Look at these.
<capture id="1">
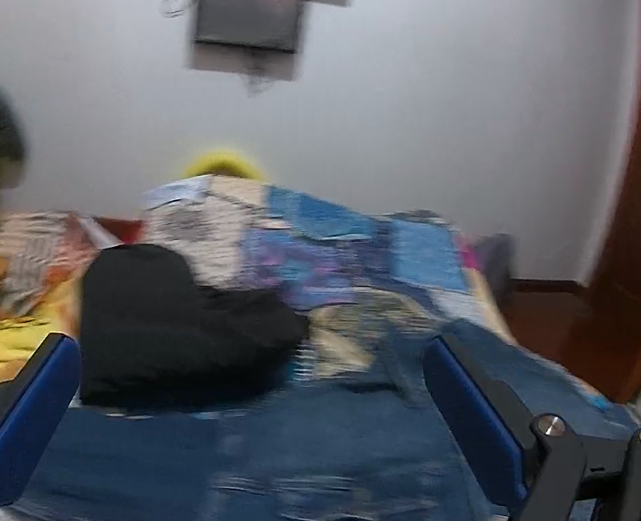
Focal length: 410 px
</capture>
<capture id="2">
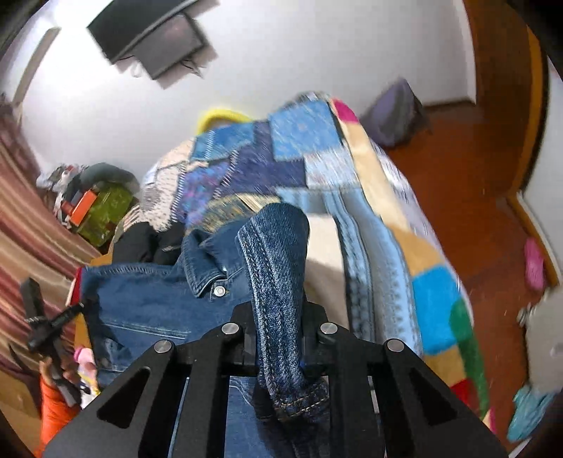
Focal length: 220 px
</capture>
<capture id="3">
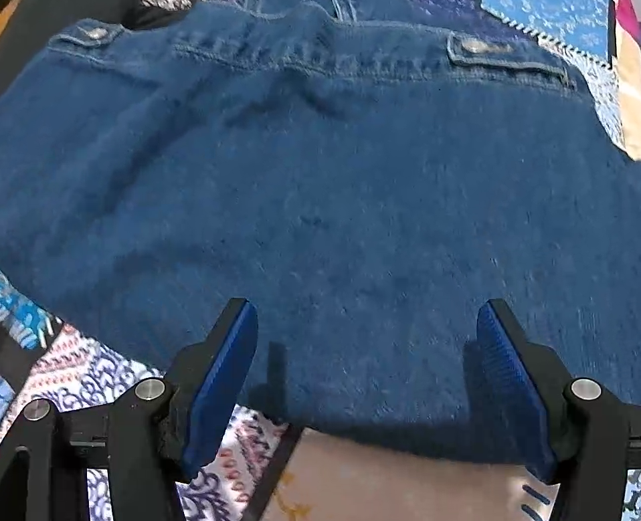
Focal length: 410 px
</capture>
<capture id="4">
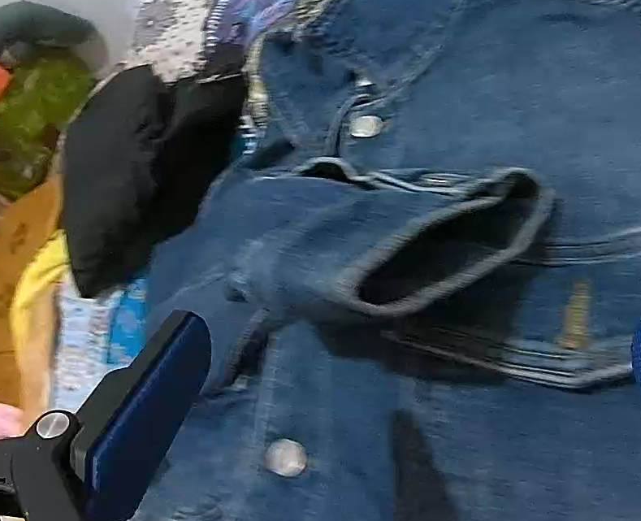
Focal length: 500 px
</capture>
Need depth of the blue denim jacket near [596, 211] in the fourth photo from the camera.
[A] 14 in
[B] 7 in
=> [B]
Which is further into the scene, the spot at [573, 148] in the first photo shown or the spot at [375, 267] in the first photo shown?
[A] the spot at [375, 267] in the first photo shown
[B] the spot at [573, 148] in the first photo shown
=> [B]
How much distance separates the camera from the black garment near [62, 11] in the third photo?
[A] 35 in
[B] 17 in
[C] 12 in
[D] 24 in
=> [C]
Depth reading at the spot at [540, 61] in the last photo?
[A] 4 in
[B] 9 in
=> [B]
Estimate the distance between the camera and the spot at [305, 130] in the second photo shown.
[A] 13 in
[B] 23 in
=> [B]
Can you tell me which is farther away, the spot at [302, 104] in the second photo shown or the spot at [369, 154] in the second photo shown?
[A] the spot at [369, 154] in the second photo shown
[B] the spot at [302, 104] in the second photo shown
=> [B]
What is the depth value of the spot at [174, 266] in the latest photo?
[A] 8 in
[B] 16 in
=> [B]
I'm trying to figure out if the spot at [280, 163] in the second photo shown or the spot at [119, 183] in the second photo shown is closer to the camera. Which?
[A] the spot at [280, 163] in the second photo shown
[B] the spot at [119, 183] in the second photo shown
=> [A]
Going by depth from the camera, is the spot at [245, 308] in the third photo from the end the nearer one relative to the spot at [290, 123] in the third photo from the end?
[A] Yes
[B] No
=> [A]
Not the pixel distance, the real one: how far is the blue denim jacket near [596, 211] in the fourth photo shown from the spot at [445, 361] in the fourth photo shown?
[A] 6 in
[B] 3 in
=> [B]
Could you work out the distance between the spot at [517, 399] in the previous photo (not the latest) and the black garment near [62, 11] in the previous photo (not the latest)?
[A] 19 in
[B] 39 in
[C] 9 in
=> [A]
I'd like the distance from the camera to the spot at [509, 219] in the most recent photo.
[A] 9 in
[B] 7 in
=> [B]
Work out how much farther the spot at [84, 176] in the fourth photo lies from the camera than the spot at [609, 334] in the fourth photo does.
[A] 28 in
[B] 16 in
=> [B]
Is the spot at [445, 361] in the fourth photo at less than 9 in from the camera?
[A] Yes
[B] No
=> [A]
